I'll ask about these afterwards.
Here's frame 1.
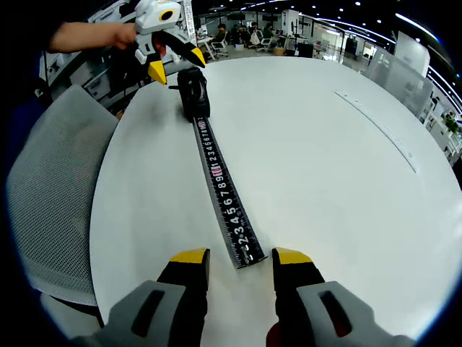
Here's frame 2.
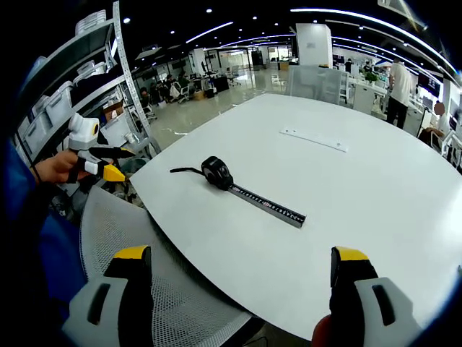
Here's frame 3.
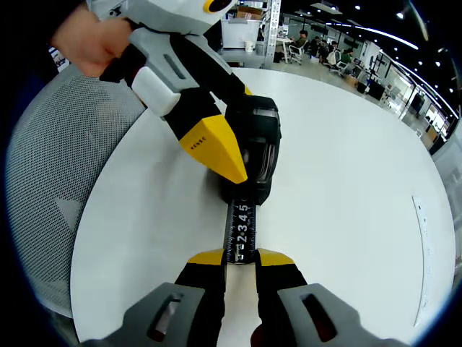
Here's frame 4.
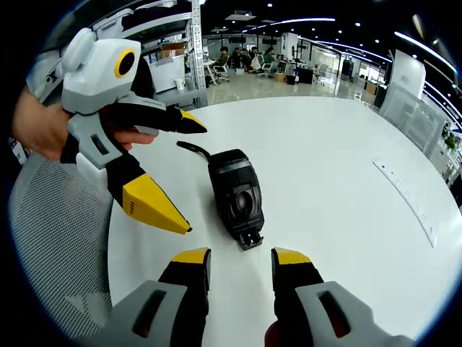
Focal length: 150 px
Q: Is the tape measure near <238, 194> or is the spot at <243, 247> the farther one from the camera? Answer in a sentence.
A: The farther one is the spot at <243, 247>.
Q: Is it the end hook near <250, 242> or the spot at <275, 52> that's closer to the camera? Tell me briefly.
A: The end hook near <250, 242>, it seems.
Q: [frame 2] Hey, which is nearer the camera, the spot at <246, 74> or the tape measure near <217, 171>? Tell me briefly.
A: Going with the tape measure near <217, 171>.
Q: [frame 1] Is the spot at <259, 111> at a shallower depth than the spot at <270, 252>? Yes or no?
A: No
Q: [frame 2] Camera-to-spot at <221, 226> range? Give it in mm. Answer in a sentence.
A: I'd estimate 353 mm.
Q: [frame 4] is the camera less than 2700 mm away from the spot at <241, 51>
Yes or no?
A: No
